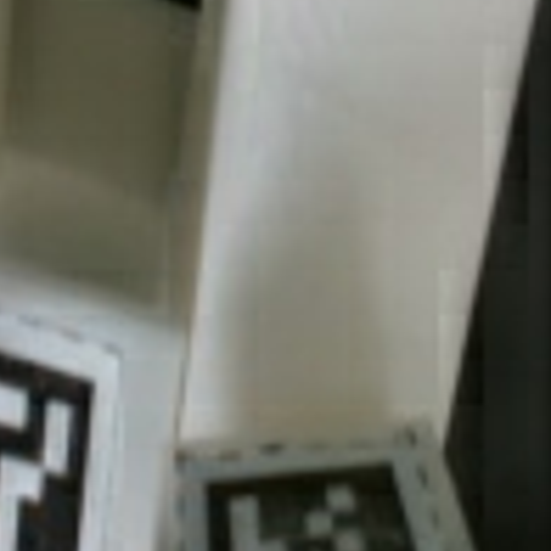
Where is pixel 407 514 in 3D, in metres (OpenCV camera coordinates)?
(0.012, 0.012, 0.079)

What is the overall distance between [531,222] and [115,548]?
0.431 ft

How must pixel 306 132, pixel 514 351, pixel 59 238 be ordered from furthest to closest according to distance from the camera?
pixel 514 351 > pixel 59 238 > pixel 306 132

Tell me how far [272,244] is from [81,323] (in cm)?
2.2

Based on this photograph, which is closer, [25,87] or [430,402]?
[430,402]

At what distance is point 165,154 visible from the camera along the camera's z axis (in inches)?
7.45

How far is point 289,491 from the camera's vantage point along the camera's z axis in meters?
0.080

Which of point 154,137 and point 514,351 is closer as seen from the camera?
point 154,137

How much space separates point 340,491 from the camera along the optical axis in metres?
0.080

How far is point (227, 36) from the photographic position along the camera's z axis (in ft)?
0.306

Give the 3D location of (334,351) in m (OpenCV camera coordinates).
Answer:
(0.007, 0.005, 0.099)

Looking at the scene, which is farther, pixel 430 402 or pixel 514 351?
pixel 514 351

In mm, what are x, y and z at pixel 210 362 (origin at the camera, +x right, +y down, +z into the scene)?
(-7, 6, 100)

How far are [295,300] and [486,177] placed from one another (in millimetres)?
22

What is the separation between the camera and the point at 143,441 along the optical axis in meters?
0.103

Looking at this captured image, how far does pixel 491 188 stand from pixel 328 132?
0.059 ft

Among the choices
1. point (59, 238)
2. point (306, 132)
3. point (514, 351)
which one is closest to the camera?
point (306, 132)

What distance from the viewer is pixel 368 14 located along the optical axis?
0.092m

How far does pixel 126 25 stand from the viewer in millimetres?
186

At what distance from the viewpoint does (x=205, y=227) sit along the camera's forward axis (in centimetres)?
9.7

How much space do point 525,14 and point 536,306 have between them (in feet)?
0.415

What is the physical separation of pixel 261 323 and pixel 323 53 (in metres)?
0.018

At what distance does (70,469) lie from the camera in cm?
10.3
